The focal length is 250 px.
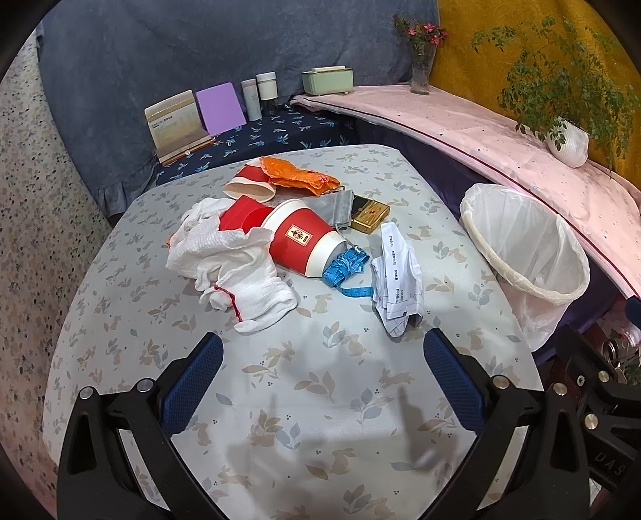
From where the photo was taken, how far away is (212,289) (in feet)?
0.780

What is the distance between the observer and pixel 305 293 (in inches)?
10.09

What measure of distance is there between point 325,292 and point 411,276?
0.089m

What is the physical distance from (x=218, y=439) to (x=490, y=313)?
0.935 ft

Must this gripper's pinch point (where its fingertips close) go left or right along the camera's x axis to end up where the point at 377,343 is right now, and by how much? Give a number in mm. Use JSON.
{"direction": "right", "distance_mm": 51}

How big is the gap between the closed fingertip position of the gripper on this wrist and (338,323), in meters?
0.103

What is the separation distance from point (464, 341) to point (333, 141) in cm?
78.9

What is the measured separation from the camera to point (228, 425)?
16.5cm

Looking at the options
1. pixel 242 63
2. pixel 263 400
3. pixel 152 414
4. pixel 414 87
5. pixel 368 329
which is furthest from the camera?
pixel 414 87

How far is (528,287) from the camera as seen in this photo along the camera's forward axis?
20.8cm

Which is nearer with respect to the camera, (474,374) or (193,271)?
(474,374)

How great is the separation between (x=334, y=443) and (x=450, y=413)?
0.097m

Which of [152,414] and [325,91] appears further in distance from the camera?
[325,91]

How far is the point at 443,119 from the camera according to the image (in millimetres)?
585

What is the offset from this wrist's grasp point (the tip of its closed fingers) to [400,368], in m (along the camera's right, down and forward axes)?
(0.069, 0.059, 0.060)

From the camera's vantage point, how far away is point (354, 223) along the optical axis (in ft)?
1.010

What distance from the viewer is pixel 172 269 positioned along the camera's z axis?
9.20 inches

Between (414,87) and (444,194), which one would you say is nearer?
(444,194)

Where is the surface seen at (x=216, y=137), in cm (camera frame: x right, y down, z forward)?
(-39.3, -45.8, 78.4)

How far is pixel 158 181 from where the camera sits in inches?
23.44

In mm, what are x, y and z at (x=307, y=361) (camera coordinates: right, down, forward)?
(-12, 90, 204)

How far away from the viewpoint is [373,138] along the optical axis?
32.10 inches

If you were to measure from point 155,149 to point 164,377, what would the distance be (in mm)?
1012

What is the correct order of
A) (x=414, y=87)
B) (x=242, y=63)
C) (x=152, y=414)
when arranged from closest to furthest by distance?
(x=152, y=414) → (x=242, y=63) → (x=414, y=87)

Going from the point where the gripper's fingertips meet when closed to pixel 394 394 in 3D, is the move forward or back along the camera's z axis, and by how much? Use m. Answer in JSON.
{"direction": "forward", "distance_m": 0.045}

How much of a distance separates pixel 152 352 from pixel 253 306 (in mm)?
138

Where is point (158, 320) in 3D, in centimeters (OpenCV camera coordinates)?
(-19.7, 7.3, 24.4)
